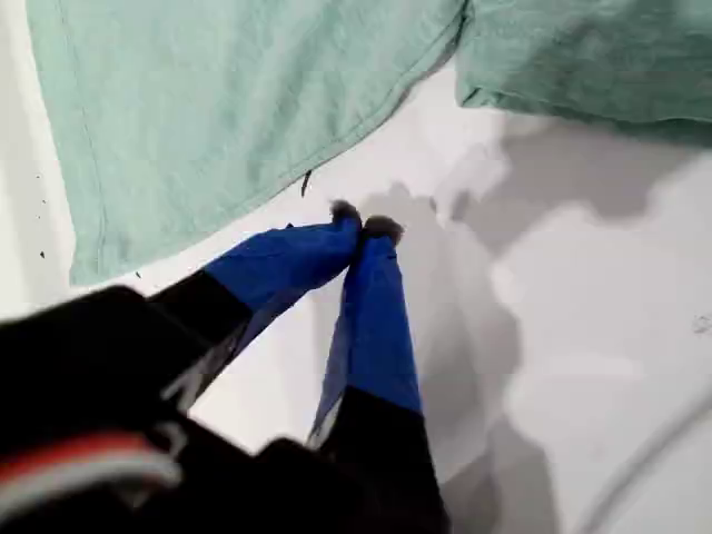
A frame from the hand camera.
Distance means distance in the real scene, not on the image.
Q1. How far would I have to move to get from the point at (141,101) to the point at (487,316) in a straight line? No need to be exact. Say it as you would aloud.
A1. Seven inches.

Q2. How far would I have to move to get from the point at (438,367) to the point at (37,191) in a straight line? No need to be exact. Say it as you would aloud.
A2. Nine inches.

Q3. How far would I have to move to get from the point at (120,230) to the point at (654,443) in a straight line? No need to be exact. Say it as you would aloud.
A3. Nine inches.

